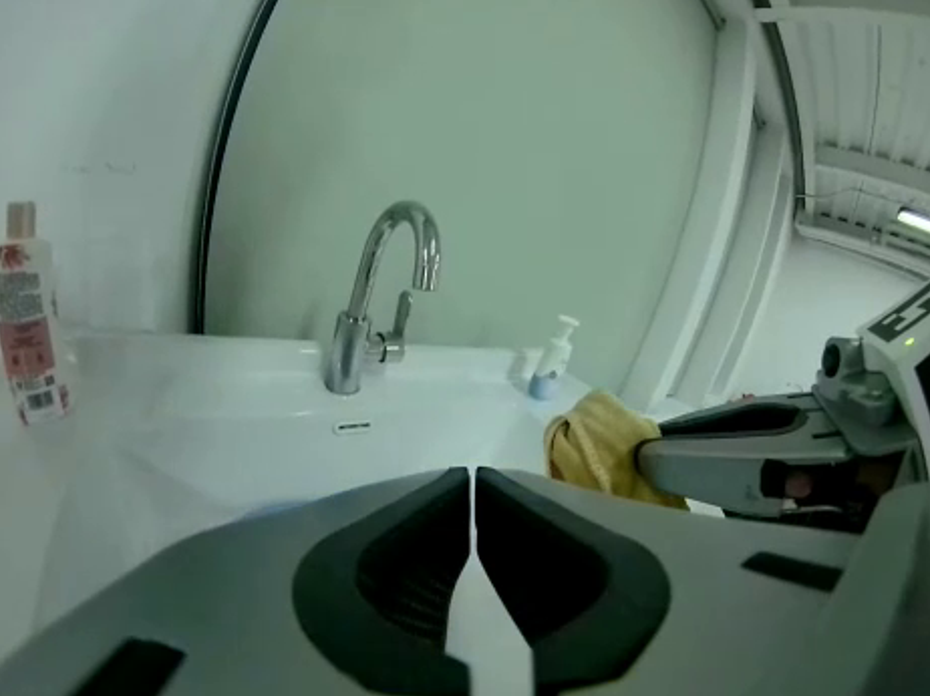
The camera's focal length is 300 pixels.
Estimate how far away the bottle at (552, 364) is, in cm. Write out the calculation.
Actual size ≈ 15.9 cm
Endpoints: (539, 397), (572, 319)
Apparent size = √((572 − 539)² + (397 − 319)²) = 85 px
Distance = focal length × actual size / apparent size = 300 × 15.9 / 85 = 56.1 cm
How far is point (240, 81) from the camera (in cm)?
34.1
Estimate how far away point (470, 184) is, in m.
0.608
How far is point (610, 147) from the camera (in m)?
0.781
